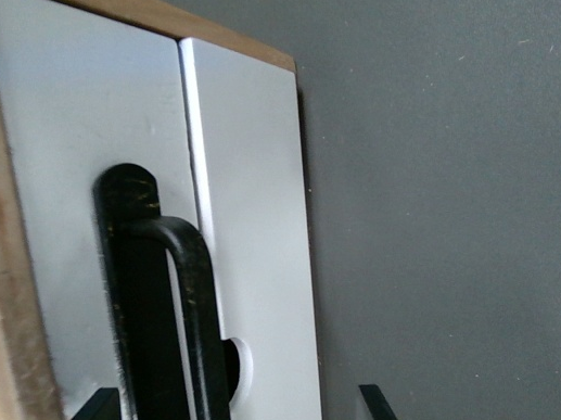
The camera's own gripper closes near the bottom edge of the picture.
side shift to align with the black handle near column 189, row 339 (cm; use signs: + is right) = -1.8
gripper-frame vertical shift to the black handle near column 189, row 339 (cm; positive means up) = 3.3
